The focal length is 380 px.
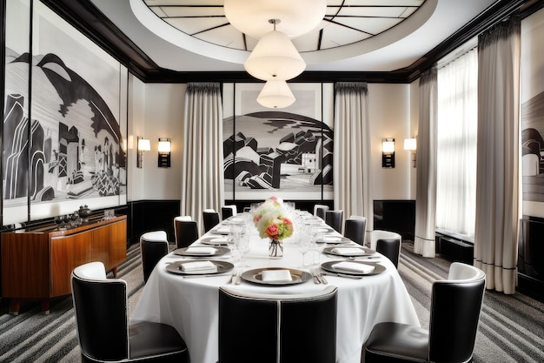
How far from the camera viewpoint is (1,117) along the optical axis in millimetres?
3543

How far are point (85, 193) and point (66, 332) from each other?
8.04 feet

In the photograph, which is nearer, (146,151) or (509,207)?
(509,207)

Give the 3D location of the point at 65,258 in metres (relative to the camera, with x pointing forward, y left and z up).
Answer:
(3.79, 2.06, -0.76)

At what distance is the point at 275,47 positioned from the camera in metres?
3.16

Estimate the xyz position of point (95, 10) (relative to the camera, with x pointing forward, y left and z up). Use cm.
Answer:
(481, 224, 216)

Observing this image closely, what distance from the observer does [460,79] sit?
5.95 metres

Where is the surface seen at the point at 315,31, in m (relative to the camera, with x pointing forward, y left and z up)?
(6.03, -0.70, 2.37)

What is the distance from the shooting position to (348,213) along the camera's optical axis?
7621 millimetres

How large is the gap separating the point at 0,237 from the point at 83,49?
2823mm

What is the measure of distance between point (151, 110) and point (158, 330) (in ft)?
21.5

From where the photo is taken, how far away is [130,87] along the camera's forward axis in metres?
7.07

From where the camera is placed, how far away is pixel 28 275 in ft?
11.8

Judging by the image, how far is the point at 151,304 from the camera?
2.27 m

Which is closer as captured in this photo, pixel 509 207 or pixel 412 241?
pixel 509 207

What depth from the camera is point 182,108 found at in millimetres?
7887

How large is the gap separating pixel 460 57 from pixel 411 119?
6.19 ft

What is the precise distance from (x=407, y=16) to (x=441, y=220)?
11.2 ft

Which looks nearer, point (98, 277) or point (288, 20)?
point (98, 277)

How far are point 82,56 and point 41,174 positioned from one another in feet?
6.18

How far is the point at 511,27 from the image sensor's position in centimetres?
439

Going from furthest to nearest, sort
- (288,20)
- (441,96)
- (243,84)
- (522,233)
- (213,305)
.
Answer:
(243,84) → (441,96) → (522,233) → (288,20) → (213,305)

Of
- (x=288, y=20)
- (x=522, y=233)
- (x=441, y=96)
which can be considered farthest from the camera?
(x=441, y=96)
